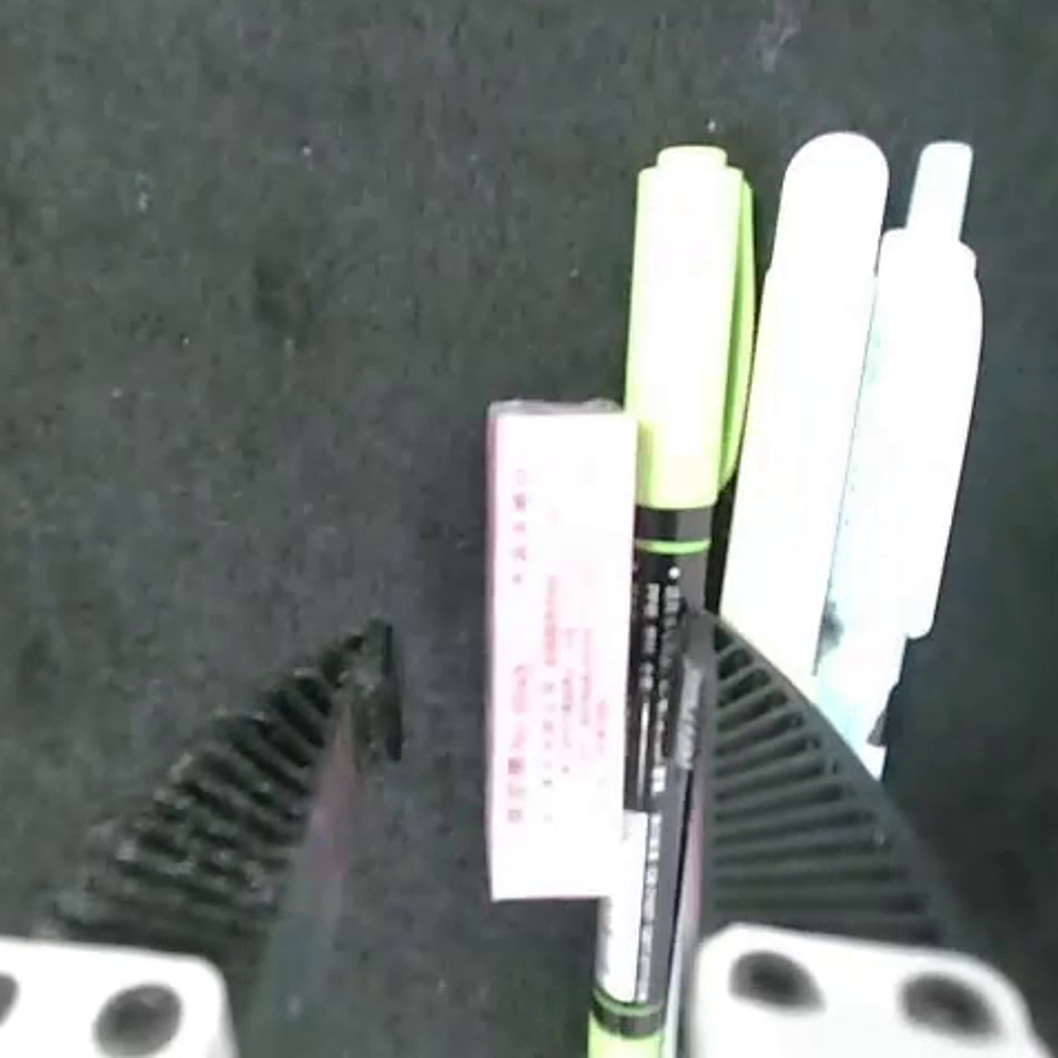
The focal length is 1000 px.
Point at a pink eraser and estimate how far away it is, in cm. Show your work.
Pixel: (562, 458)
Opposite edges: (489, 650), (627, 651)
Span in the image = sqrt((627 - 489)^2 + (651 - 650)^2) = 138 px
True span: about 1.6 cm
Distance = focal length * true span / span in the image = 1000 * 1.6 / 138 = 11.6 cm
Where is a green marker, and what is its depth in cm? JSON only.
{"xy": [695, 194], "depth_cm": 10.9}
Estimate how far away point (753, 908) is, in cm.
8.6
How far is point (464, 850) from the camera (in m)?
0.138
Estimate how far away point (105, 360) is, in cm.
12.2
